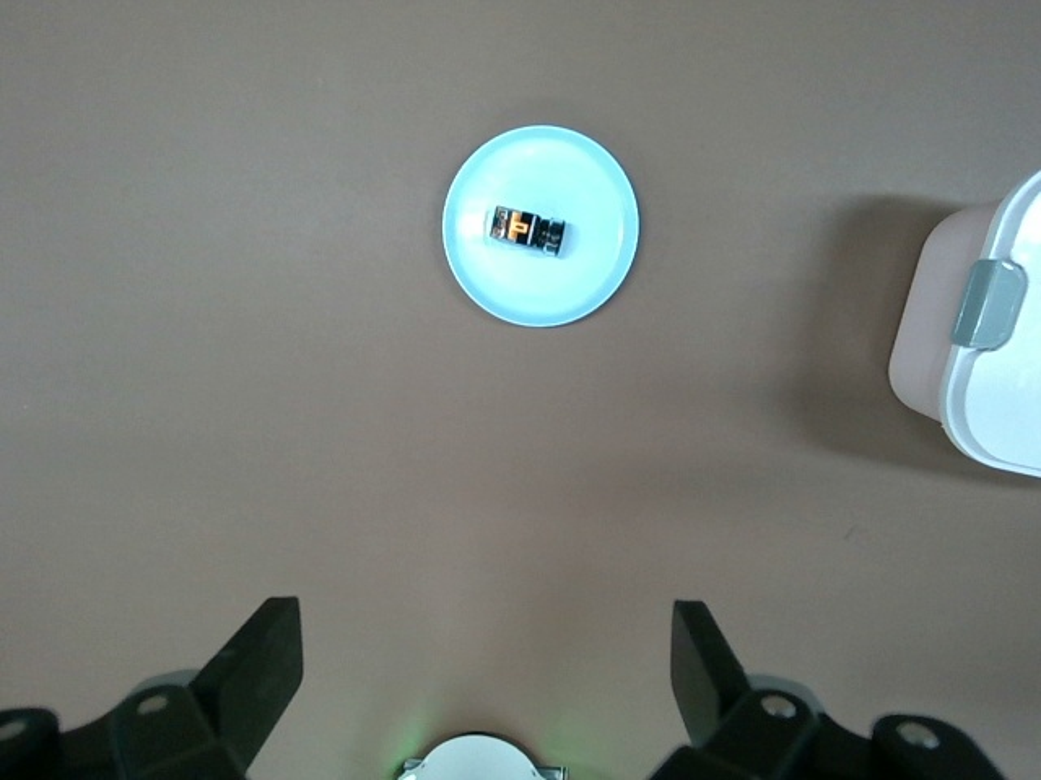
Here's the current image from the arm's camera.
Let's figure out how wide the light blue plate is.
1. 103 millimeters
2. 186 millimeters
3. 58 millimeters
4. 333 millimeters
2
